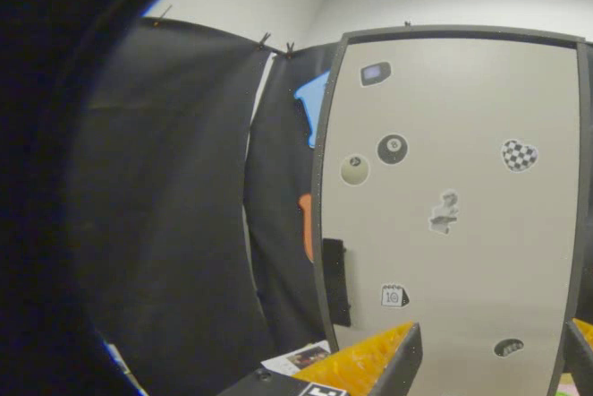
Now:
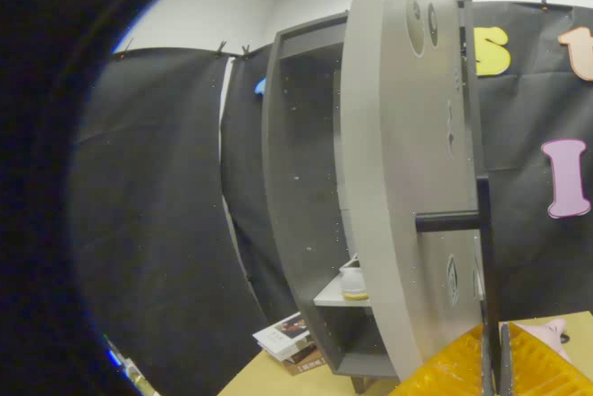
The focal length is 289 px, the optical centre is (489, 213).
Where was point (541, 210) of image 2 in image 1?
[587, 269]
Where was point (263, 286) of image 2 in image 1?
[274, 308]
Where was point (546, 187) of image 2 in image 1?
out of view
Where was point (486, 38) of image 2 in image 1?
hidden
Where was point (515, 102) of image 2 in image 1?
hidden
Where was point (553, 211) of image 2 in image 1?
out of view
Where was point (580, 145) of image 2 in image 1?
out of view
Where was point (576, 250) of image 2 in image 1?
out of view
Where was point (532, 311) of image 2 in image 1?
hidden
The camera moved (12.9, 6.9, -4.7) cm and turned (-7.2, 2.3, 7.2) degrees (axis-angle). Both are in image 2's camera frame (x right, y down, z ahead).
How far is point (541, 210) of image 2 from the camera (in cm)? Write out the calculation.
In image 1: (587, 269)
Lens distortion: too large to triangulate
Depth ≈ 101.3 cm
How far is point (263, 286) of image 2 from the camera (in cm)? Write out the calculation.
In image 1: (274, 308)
Lens distortion: too large to triangulate
Depth ≈ 90.6 cm
